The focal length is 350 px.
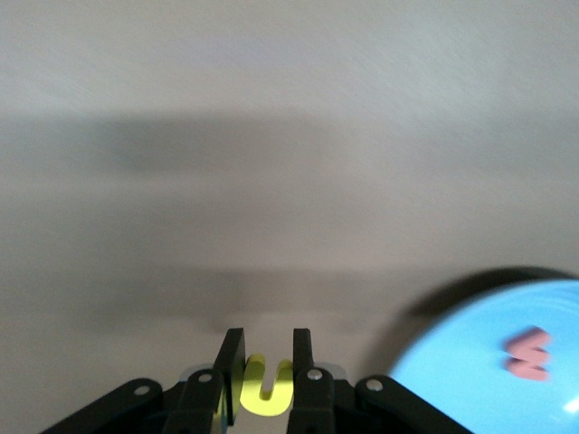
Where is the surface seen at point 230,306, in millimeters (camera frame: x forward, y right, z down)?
(223, -39, 56)

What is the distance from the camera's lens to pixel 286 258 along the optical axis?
213mm

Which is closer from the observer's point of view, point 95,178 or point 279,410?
point 279,410

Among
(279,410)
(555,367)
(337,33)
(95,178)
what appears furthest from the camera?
(555,367)

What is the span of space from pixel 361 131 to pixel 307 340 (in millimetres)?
113

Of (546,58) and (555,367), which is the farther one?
(555,367)

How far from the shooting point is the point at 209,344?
0.231 metres

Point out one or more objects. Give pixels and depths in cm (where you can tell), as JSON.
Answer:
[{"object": "small yellow letter", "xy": [265, 390]}, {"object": "blue plate", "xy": [506, 363], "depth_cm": 22.7}, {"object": "red letter", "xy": [527, 354], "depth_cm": 22.0}]

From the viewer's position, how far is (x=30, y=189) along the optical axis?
0.202 metres

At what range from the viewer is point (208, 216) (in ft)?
0.676

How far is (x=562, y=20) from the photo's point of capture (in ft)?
0.575

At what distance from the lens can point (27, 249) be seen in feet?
0.699

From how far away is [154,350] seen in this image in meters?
0.233

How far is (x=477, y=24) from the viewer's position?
176 mm

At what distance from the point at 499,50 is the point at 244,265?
182mm

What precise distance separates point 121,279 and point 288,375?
13.2 centimetres

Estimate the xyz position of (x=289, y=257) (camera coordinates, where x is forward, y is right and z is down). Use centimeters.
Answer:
(21.3, -0.1, 2.3)

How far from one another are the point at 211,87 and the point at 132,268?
0.120 meters
